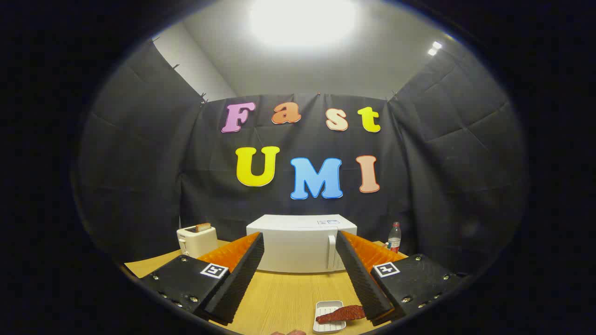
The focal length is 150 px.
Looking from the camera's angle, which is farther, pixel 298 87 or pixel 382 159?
pixel 298 87

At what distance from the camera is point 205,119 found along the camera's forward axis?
101.1 cm

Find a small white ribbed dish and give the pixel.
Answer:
(329, 327)

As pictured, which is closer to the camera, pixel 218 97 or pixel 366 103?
pixel 366 103

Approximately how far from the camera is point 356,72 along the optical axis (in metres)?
1.627

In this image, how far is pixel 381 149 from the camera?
3.437 feet

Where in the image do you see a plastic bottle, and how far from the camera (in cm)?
(394, 237), 51.1 cm

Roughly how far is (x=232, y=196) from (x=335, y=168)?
716 mm

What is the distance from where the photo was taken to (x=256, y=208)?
3.004 ft

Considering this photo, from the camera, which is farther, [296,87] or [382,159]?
[296,87]

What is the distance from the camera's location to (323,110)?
1124 millimetres

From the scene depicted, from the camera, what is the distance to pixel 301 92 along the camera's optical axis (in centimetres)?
121.0

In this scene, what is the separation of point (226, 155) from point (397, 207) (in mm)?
1294

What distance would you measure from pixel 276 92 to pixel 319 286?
1.560m

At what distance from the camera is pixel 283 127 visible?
1077 millimetres

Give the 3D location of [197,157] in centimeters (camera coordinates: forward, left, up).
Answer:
(91.7, 75.9, 12.9)

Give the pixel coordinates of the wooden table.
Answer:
(283, 298)

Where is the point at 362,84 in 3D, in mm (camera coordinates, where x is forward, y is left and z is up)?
(1778, -899, 1530)

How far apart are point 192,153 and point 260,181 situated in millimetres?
596

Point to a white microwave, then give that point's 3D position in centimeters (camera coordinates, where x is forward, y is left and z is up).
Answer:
(298, 244), at (47.4, 1.3, -28.2)

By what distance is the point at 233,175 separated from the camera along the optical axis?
96.1cm

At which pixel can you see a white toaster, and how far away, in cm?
(197, 240), 46.2 cm
